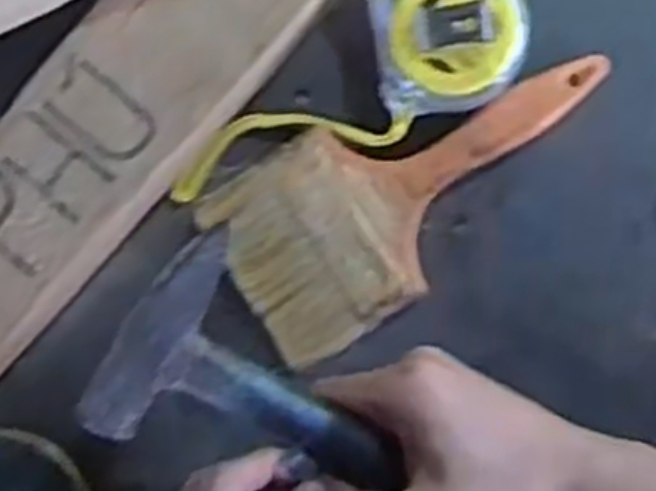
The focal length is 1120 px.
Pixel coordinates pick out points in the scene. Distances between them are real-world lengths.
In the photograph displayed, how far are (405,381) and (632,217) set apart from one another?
0.458 ft

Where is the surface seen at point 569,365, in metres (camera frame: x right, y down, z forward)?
(0.112, 0.055, 0.510)

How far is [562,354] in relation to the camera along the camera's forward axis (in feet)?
1.671

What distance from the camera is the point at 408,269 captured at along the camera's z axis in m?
0.506

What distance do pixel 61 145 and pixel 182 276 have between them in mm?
114

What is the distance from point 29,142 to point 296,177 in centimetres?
11.8

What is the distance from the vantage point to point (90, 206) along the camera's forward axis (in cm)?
50.0

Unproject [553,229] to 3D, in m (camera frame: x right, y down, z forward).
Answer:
(0.103, -0.007, 0.509)

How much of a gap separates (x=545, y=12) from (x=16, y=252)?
0.863 ft

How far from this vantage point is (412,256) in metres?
0.509

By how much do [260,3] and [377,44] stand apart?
2.11 inches

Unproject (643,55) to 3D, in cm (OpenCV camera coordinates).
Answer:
(14.2, -8.5, 50.5)

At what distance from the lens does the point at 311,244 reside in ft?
1.663

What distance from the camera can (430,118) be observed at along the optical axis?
0.504m

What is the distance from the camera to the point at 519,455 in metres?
0.441

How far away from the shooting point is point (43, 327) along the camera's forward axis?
1.717 ft

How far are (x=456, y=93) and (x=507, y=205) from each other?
0.184 ft

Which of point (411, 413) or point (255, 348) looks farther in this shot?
point (255, 348)

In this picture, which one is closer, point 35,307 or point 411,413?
point 411,413

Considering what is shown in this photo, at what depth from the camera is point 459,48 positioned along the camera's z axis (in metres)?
0.488

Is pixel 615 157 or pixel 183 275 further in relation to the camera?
pixel 615 157
